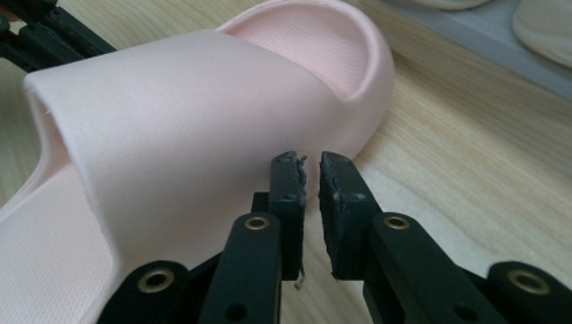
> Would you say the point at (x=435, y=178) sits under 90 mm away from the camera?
no
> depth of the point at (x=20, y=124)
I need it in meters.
0.206 m
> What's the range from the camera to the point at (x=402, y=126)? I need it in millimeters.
146 mm
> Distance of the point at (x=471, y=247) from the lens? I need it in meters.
0.116 m
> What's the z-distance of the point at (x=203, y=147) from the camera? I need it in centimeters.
9.0 cm
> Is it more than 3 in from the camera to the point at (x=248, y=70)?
yes
